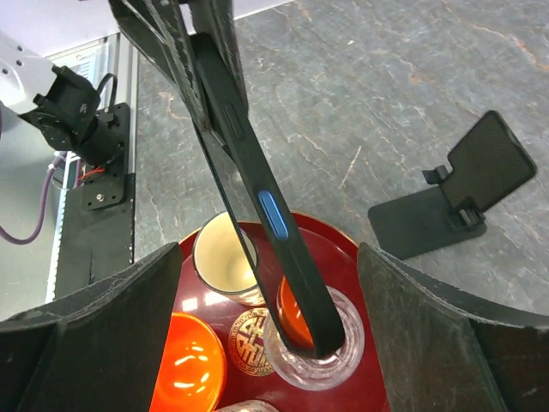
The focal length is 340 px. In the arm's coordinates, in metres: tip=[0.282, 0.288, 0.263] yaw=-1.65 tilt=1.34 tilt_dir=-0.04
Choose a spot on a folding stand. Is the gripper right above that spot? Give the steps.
Folding stand: pixel (435, 218)
Going straight down, the gripper lands at: (268, 253)
Error right in the image ≈ 0.148 m
Error up in the image ≈ 0.111 m
Image right, in the arm's axes = (cos(yaw), sin(yaw)) = (cos(-1.65), sin(-1.65)) = (-0.079, -0.997)
Image up, in the arm's axes = (-sin(yaw), cos(yaw)) = (0.997, -0.079)
Move = error right × image right + error up × image up = 0.148 × (-0.079, -0.997) + 0.111 × (0.997, -0.079) = (0.099, -0.156) m
Target = tip + move = (0.282, 0.288) + (0.099, -0.156) = (0.381, 0.132) m
Distance to move = √(0.099² + (-0.156)²) = 0.185 m
Lined up (within 0.02 m)? 0.185 ≥ 0.02, so no
